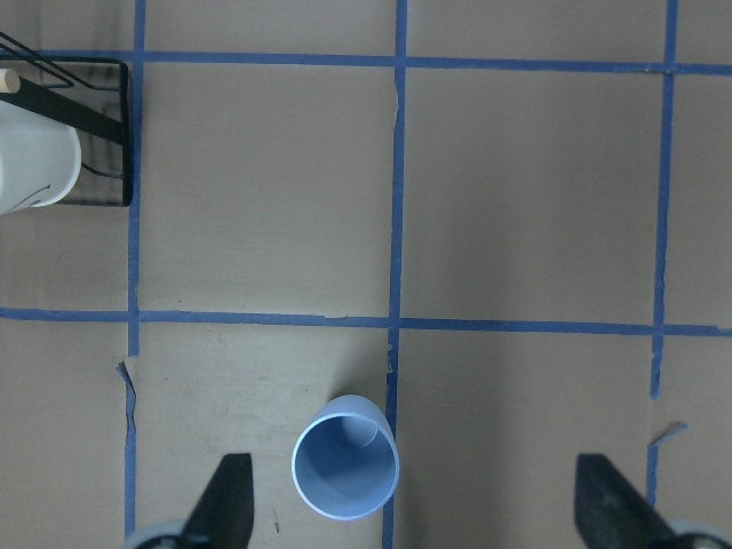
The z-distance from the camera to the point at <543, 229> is 47 centimetres.
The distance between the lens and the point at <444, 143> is 47 centimetres.
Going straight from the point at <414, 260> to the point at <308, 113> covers 16 centimetres.
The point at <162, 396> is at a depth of 48 centimetres.
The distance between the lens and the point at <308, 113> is 47 centimetres.
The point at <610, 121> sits 46 centimetres from the camera.
